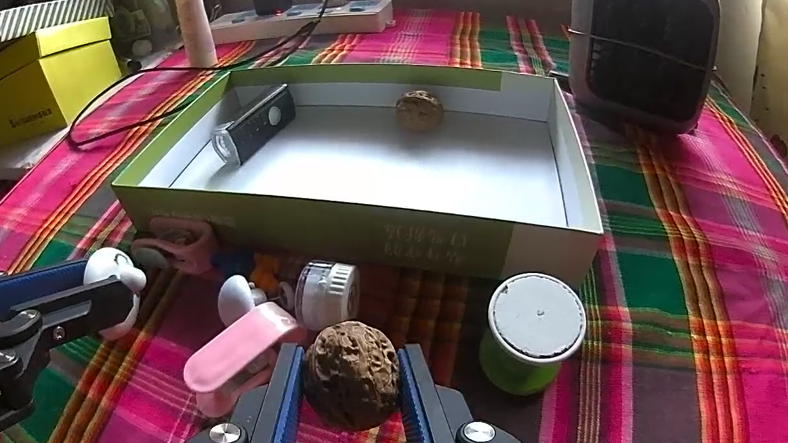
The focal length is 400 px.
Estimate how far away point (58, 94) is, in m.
0.36
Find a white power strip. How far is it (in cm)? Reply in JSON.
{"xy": [357, 17], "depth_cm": 40.4}
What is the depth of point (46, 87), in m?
0.34
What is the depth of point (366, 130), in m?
0.26
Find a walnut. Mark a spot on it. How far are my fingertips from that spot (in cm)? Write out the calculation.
Where the fingertips would meet: at (349, 365), depth ≈ 12.9 cm
Walnut: at (350, 384), depth ≈ 10.1 cm
Forward = object depth − fingertip depth = 10.1 − 12.9 = -2.8 cm
Right of the fingertips ≈ 0.0 cm
Down from the fingertips ≈ -0.3 cm
Distance = √(forward² + right² + down²) = √((-2.8)² + 0.0² + (-0.3)²) = 2.8 cm
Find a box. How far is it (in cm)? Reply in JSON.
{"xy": [493, 195], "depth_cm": 20.1}
